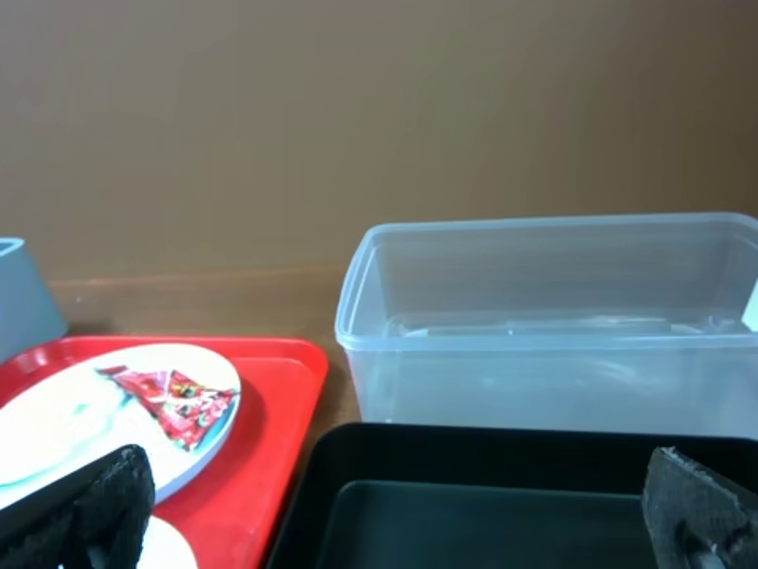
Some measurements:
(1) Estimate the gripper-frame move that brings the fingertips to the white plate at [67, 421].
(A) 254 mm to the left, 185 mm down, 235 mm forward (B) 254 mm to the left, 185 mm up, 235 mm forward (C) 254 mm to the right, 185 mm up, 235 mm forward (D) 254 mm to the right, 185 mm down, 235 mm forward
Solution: A
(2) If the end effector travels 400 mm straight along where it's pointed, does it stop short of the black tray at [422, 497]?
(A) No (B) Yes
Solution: A
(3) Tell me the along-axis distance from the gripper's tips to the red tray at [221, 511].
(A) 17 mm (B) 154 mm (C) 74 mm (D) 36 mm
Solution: B
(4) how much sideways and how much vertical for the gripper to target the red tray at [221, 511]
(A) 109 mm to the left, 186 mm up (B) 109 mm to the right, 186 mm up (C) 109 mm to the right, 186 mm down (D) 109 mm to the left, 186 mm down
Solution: D
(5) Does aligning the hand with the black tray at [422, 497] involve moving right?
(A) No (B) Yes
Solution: B
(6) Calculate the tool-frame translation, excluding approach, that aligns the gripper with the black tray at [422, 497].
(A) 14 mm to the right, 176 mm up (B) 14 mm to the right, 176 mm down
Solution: B
